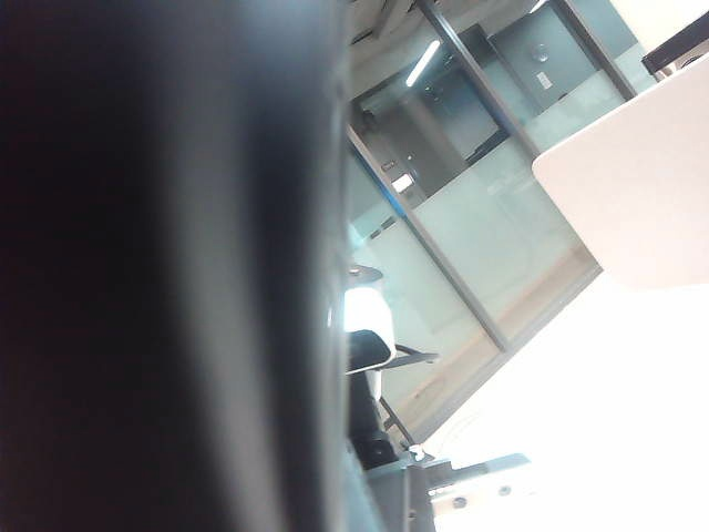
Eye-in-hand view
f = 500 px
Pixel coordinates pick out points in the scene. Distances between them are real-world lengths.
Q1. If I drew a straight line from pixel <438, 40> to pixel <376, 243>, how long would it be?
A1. about 1.5 meters

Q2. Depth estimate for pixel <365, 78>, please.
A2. about 3.4 meters

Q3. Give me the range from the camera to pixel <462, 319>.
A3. about 3.2 meters

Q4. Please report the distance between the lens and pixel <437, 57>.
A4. about 3.5 meters

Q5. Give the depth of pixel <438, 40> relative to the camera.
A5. about 3.5 meters

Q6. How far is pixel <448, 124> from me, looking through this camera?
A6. about 3.4 meters

